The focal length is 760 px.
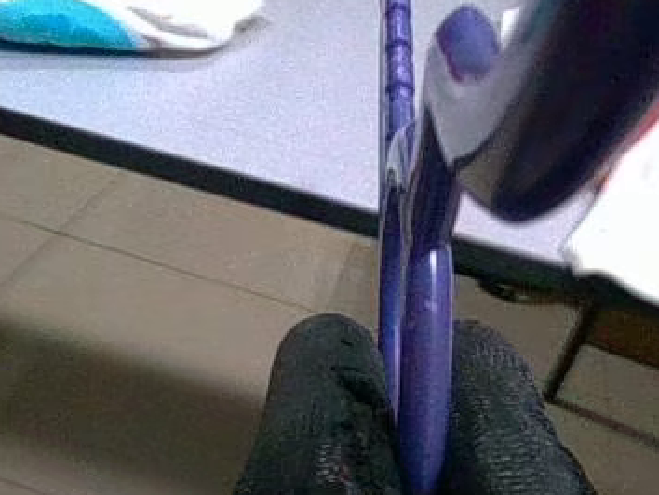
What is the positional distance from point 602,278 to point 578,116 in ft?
1.03

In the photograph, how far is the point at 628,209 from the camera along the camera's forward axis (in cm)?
38.0

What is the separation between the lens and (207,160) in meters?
0.36

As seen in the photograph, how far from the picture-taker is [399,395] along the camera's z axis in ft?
0.22

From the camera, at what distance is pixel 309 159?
375 mm

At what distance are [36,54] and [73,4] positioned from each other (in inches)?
1.38

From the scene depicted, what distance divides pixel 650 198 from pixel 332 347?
14.37 inches

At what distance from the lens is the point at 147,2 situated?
0.44m

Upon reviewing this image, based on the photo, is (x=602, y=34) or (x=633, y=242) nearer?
(x=602, y=34)

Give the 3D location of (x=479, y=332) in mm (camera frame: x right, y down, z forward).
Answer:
(15, 9, 78)

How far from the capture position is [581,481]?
0.207ft

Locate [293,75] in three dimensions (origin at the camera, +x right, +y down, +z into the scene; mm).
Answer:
(-23, -103, 468)

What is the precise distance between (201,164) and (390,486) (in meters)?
0.32

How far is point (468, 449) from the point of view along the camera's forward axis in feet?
0.21

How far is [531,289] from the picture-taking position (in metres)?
0.36

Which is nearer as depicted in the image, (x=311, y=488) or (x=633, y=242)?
(x=311, y=488)

